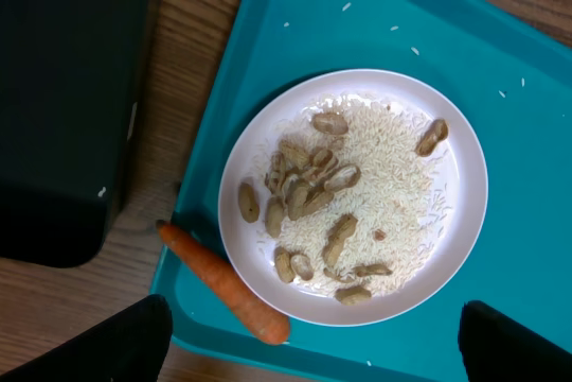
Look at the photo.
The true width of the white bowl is 184 millimeters.
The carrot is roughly 20 millimeters across.
